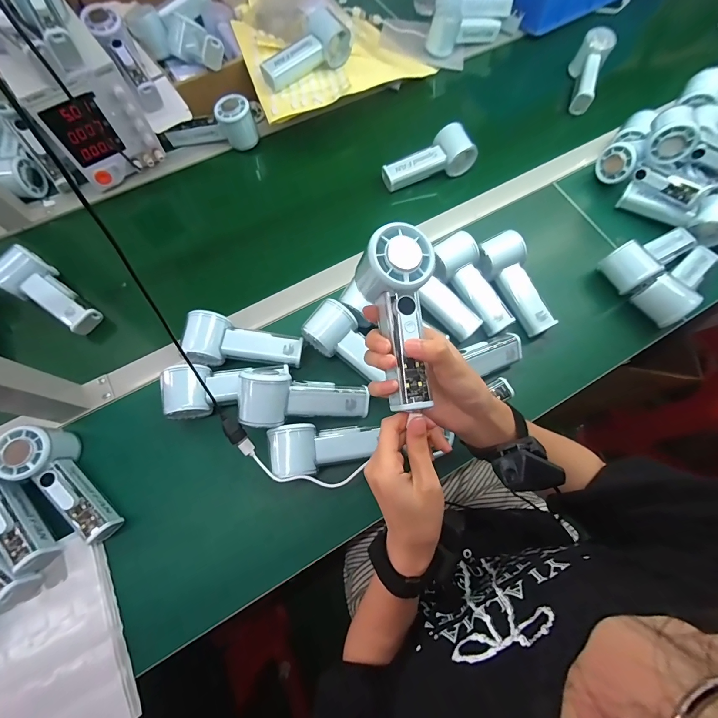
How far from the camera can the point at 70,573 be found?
0.380 meters

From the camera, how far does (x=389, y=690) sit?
0.962 feet

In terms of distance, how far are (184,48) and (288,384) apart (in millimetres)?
662

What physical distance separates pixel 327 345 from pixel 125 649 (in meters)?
0.394

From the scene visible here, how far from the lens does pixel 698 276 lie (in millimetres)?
504

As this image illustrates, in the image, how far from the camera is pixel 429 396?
0.282 meters

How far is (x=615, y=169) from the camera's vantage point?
0.561 meters

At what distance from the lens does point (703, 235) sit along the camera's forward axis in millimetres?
531

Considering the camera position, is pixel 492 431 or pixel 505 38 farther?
pixel 505 38

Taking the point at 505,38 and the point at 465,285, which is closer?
the point at 465,285

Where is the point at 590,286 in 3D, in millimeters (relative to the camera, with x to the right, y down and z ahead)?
(362, -114, 536)

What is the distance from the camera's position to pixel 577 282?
1.796 feet

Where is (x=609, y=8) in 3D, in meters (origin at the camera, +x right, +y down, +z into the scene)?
(0.564, -0.787, 0.769)

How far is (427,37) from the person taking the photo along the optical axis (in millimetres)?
695

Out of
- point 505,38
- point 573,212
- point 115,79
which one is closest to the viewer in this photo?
point 115,79

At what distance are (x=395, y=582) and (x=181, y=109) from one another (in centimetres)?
74.7

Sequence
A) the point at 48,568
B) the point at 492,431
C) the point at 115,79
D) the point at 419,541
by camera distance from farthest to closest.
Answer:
1. the point at 115,79
2. the point at 48,568
3. the point at 492,431
4. the point at 419,541

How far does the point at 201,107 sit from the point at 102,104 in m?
0.146

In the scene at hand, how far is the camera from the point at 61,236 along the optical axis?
24.58 inches

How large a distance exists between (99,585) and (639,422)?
4.180 feet

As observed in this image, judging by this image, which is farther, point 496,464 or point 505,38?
point 505,38

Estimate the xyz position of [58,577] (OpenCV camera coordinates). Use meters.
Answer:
(-0.333, 0.242, 0.379)

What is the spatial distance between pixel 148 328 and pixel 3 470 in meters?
0.562
